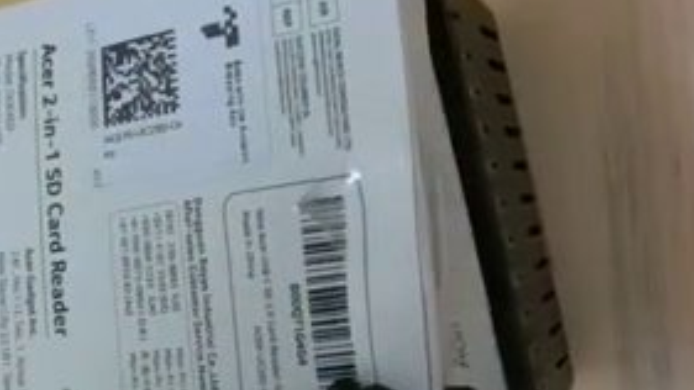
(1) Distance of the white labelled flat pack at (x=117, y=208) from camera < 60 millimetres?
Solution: no
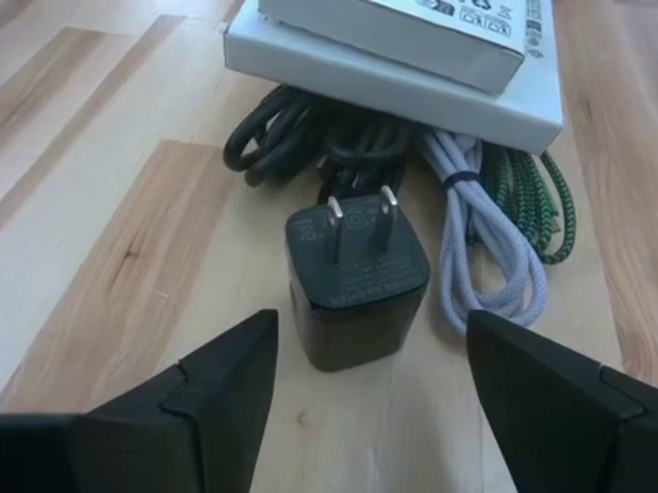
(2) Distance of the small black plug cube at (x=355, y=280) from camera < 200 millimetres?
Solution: yes
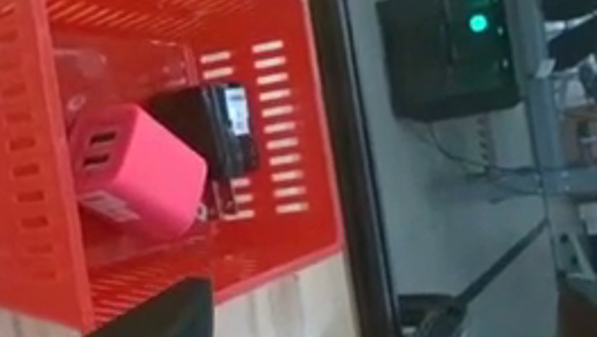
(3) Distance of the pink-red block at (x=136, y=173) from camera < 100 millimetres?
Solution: no
